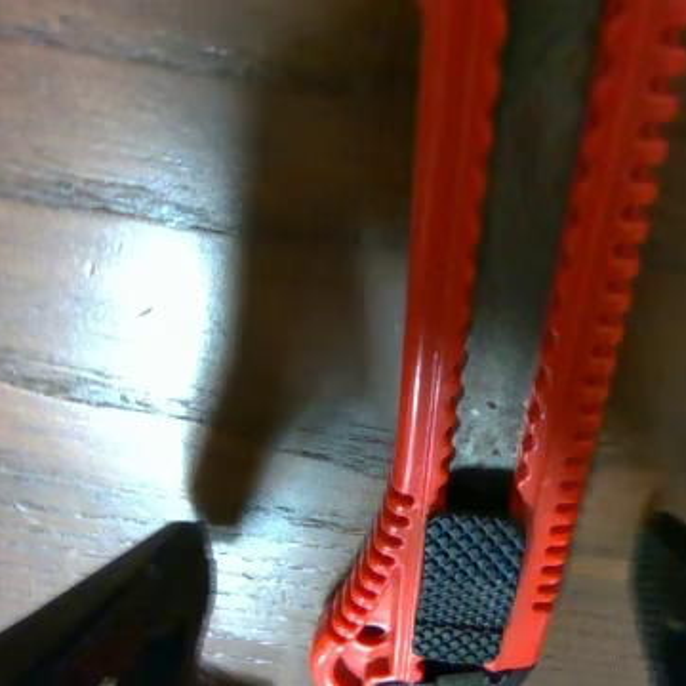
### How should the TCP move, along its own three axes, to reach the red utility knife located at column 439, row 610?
0.1 in to the right; 0.1 in down; 0.2 in back

